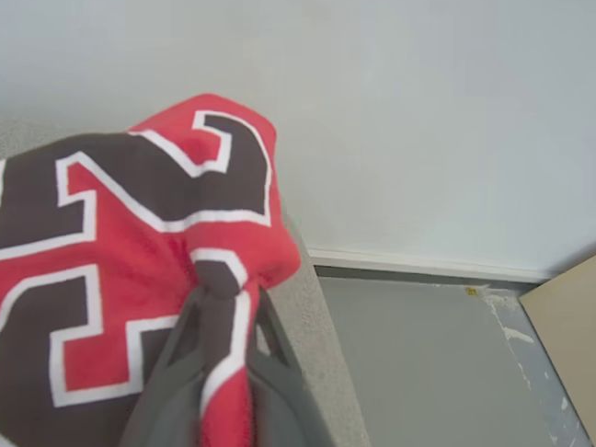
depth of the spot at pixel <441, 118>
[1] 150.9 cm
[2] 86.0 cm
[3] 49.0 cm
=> [3] 49.0 cm
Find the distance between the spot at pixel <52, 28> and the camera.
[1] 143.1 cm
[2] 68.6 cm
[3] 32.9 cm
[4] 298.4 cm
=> [3] 32.9 cm
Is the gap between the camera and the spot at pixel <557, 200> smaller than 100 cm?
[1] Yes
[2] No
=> [1] Yes
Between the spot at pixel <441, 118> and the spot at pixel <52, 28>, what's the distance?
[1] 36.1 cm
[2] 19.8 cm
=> [1] 36.1 cm
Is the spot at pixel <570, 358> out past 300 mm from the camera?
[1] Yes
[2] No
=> [1] Yes
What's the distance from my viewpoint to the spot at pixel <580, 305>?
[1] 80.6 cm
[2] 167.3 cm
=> [1] 80.6 cm
